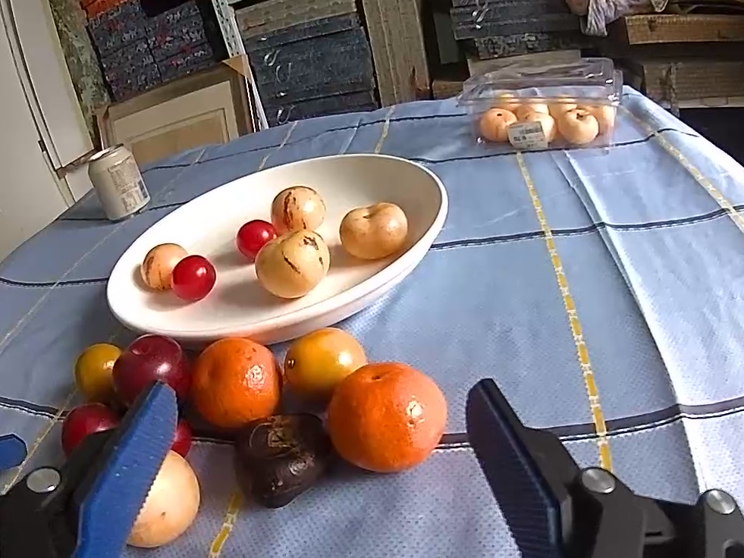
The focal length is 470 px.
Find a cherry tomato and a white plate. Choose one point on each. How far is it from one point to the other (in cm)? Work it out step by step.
Cherry tomato: pixel (194, 276), depth ≈ 31.4 cm
White plate: pixel (206, 224), depth ≈ 42.1 cm
Offset across the image ≈ 4.9 cm
Depth offset = 42.1 - 31.4 = 10.7 cm
Total distance = √(offset across the image² + depth offset²) = √(4.9² + 10.7²) = 11.8 cm
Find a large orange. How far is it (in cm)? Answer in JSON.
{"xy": [387, 412], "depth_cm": 16.5}
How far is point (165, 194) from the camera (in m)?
0.612
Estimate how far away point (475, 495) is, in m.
0.161
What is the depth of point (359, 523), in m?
0.165
